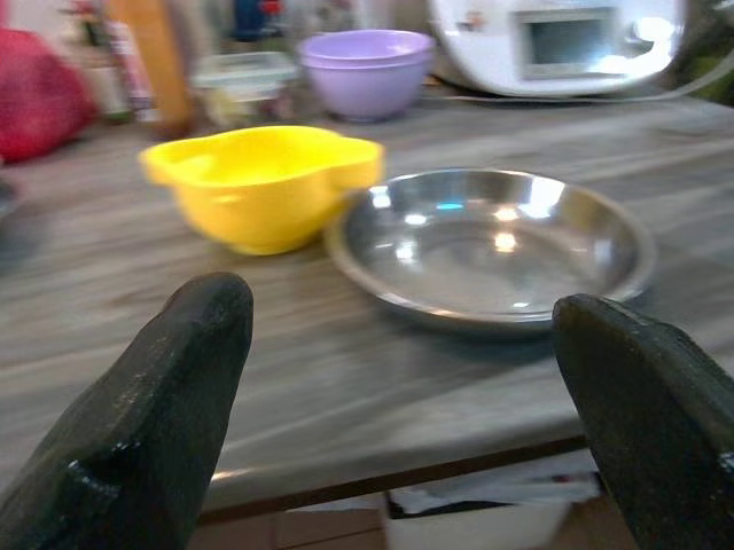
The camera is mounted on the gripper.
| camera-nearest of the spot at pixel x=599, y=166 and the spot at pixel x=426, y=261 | The spot at pixel x=426, y=261 |
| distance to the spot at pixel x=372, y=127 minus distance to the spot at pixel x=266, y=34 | -12 cm |
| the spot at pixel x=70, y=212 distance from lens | 35 cm |
